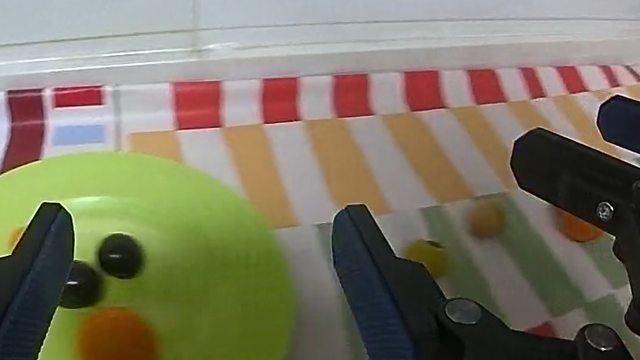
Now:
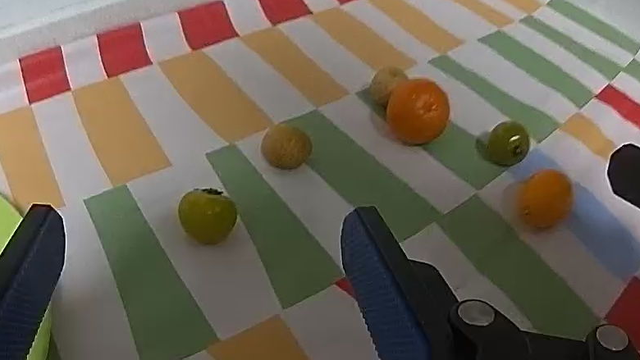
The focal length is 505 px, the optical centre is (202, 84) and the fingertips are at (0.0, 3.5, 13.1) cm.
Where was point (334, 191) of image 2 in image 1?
[515, 266]
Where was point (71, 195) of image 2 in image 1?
[303, 217]
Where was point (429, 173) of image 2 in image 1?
[583, 267]
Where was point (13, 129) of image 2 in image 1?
[248, 143]
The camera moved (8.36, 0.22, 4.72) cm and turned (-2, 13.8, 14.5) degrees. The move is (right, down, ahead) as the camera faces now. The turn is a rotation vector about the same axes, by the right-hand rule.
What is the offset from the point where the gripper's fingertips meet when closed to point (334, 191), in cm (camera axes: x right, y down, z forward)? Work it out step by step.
Same point in image 1: (515, 266)
Lens distortion: too large to triangulate
Depth: about 27.3 cm
Right of the camera: about 7.4 cm
Down from the camera: about 6.0 cm
Offset = (right, down, depth) - fingertips = (7.4, 6.0, 27.3) - (0.0, 3.5, 13.1) = (7.4, 2.5, 14.2) cm
Between the fingers? no
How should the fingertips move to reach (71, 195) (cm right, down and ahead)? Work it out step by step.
Same point in image 1: (303, 217)
Lens distortion: too large to triangulate
Depth: about 28.3 cm
Right of the camera: about -7.6 cm
Down from the camera: about 6.5 cm
Offset = (right, down, depth) - fingertips = (-7.6, 6.5, 28.3) - (0.0, 3.5, 13.1) = (-7.6, 3.0, 15.2) cm
Between the fingers? no
